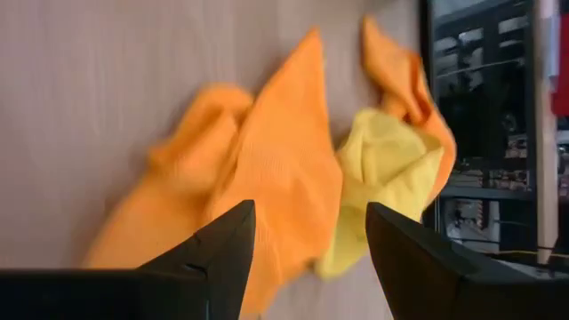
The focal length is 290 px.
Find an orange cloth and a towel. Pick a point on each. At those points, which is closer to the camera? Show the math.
Orange cloth: pixel (247, 150), depth ~ 19.3 cm
Towel: pixel (397, 150), depth ~ 28.7 cm
Compare the depths: 19.3 < 28.7
Closer to the camera: orange cloth
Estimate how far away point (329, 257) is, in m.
0.255
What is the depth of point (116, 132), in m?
0.164
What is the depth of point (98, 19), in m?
0.158
